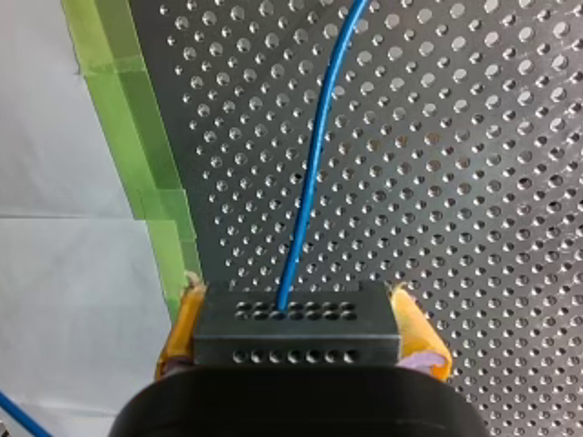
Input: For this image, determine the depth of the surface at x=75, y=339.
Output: 55.0 centimeters
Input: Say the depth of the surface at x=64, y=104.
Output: 42.2 centimeters
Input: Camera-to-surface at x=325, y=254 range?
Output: 44.1 centimeters
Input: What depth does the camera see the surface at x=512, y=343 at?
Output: 44.8 centimeters
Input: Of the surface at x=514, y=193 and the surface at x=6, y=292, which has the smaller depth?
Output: The surface at x=514, y=193
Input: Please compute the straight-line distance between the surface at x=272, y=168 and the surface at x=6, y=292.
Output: 31.1 centimeters
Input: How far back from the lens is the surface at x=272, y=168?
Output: 41.5 centimeters
